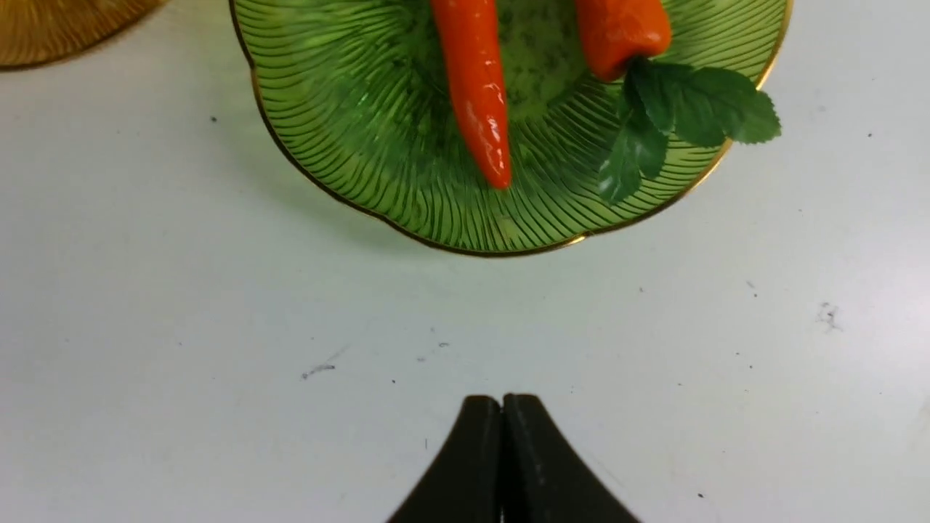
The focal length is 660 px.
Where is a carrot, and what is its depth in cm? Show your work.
Pixel: (469, 77)
Endpoints: (450, 96), (504, 90)
Size in pixels = √((504 − 450)² + (96 − 90)²) = 54 px
True size ≈ 2.6 cm
Distance = focal length × true size ÷ size in pixels = 660 × 2.6 ÷ 54 = 31.8 cm
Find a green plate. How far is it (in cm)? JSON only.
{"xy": [344, 55], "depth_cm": 33.5}
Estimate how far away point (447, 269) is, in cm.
33.4
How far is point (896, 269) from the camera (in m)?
0.327
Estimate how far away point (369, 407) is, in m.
0.331
